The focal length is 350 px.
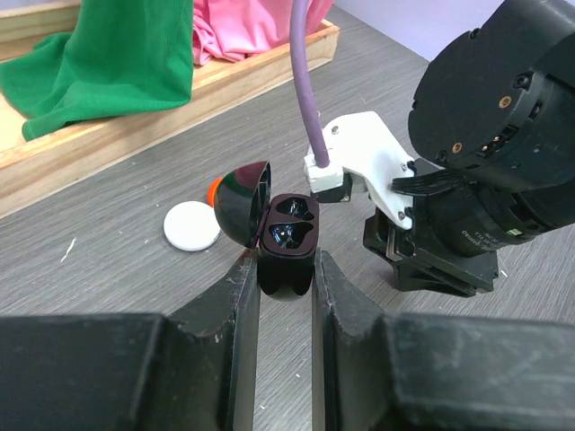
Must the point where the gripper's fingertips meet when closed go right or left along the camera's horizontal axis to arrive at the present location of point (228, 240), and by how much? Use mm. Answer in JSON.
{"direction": "left", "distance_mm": 53}

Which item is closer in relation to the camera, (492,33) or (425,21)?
(492,33)

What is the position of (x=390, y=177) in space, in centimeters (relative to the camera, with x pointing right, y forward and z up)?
(6.4, 21.8, 2.5)

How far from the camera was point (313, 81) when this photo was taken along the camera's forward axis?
1.760 ft

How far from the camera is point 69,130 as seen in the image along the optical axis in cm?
30.5

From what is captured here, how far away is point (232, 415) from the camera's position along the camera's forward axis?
0.079 m

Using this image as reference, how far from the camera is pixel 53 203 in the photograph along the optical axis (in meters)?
0.316

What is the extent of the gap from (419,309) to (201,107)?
1.044 feet

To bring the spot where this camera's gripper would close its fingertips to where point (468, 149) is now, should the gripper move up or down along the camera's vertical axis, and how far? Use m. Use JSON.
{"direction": "up", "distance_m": 0.043}

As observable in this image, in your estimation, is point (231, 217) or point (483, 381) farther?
point (231, 217)

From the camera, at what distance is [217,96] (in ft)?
1.373

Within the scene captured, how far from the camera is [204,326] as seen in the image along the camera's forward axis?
70 millimetres

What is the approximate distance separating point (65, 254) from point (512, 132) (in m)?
0.317

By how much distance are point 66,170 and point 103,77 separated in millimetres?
108

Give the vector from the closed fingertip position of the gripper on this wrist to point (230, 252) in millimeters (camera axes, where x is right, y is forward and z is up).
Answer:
(-50, 171, -16)

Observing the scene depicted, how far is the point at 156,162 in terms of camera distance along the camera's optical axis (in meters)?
0.371

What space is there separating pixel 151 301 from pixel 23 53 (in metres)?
0.368

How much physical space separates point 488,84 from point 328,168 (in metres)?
0.090

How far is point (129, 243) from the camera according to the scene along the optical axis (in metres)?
0.306

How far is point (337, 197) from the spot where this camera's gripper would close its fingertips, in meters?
0.080

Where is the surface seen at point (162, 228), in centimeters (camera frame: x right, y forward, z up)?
(-11.5, 32.2, -1.1)

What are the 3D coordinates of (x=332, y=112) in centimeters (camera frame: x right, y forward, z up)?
(6.3, 49.4, 14.6)

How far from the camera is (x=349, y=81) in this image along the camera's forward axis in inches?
21.98

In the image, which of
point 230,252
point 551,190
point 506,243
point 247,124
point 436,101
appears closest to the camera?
point 436,101

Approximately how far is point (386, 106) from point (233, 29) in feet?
0.838

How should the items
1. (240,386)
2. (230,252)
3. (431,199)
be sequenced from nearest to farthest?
(240,386) → (431,199) → (230,252)

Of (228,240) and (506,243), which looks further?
(228,240)
